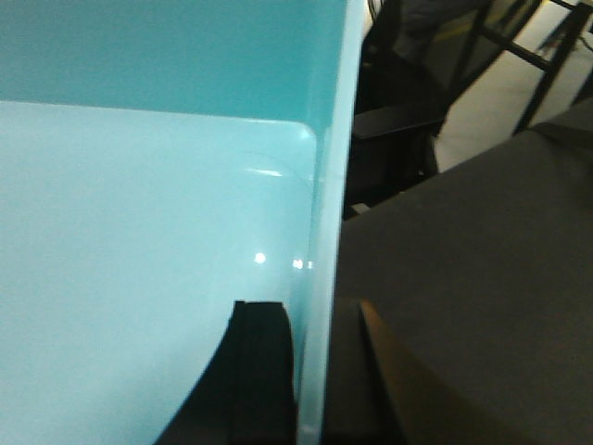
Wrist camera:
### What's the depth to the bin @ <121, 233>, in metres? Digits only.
0.202

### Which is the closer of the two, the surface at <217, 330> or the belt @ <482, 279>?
surface at <217, 330>

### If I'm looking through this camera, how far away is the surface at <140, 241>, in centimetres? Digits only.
20.2

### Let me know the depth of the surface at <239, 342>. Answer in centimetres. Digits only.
9.3

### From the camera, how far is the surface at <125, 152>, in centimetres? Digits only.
21.5

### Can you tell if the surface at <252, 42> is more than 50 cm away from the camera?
no

